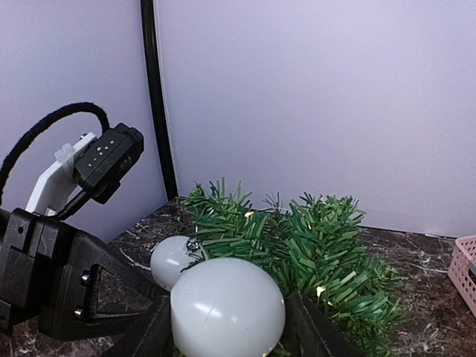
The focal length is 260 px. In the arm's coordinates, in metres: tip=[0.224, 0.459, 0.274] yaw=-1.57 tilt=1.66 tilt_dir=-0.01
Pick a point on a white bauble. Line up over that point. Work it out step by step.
White bauble: pixel (227, 303)
Going straight down, the gripper lands at: (232, 308)
Gap right in the picture ≈ 0.000 m
Gap up in the picture ≈ -0.012 m
Picture right, in the arm's axes = (cos(yaw), sin(yaw)) = (cos(-1.57), sin(-1.57)) = (0.001, -1.000)
Picture up, in the arm's axes = (-sin(yaw), cos(yaw)) = (1.000, 0.001)
Move = gap right × picture right + gap up × picture up = 0.000 × (0.001, -1.000) + (-0.012) × (1.000, 0.001) = (-0.012, 0.000) m
New position = tip + move = (0.224, 0.459) + (-0.012, 0.000) = (0.212, 0.459) m
Distance to move = √((-0.012)² + 0.000²) = 0.012 m
Already lined up (within 0.02 m)? 0.012 < 0.02, so yes
